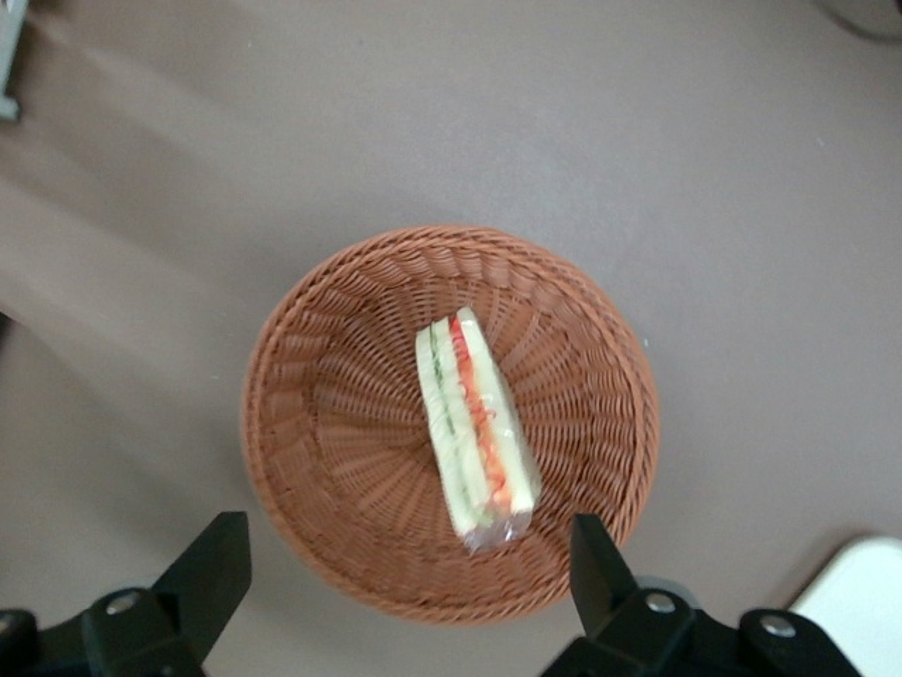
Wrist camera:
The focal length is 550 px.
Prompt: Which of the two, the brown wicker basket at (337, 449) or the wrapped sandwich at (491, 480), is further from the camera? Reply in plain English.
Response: The brown wicker basket is further.

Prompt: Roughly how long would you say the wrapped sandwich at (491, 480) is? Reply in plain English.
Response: It measures roughly 15.3 centimeters.

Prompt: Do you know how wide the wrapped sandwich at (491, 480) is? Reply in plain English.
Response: Just about 5.4 centimeters.

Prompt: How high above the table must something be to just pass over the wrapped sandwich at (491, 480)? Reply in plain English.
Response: Its top is 13.3 centimeters up.

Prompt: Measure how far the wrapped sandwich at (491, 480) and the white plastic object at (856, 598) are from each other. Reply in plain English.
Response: roughly 34.6 centimeters

